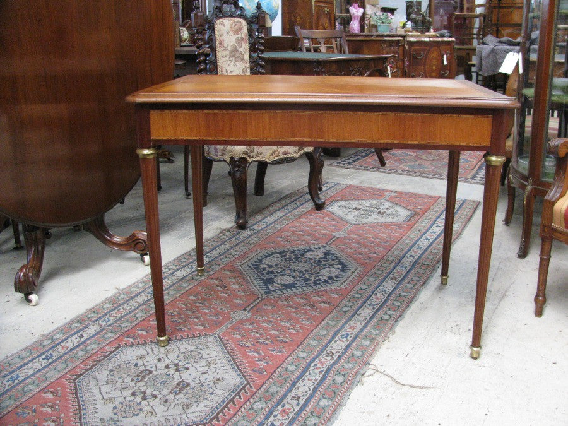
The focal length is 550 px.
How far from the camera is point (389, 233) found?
9.44ft

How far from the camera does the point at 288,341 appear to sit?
6.18 feet

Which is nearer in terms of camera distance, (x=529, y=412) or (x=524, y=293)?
(x=529, y=412)

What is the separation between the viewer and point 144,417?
1.52 metres

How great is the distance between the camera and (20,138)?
2.15m

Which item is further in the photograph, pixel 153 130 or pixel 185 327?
pixel 185 327

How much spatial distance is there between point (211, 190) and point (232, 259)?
1.22 metres

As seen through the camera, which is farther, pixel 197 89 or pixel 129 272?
pixel 129 272

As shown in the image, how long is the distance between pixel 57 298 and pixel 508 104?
5.98 ft

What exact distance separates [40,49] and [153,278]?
1.07 meters

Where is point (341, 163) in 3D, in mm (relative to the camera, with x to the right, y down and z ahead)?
(464, -401, 4387)

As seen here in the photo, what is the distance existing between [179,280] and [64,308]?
0.47 metres

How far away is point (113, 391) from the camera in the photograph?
1632 mm

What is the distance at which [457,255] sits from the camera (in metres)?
2.59

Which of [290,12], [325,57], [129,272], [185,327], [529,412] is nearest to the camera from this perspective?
[529,412]

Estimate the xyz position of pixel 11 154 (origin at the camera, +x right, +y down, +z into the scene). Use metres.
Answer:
(-1.06, -0.23, 2.13)

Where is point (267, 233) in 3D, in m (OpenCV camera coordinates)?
(-0.09, 0.11, 2.90)

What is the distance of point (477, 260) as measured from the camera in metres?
2.57

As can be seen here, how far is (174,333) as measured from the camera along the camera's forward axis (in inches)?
76.8

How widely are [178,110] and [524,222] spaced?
5.70 ft

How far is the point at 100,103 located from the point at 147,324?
1023 millimetres

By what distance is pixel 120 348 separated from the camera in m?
1.86

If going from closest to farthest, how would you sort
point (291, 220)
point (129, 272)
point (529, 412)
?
point (529, 412), point (129, 272), point (291, 220)
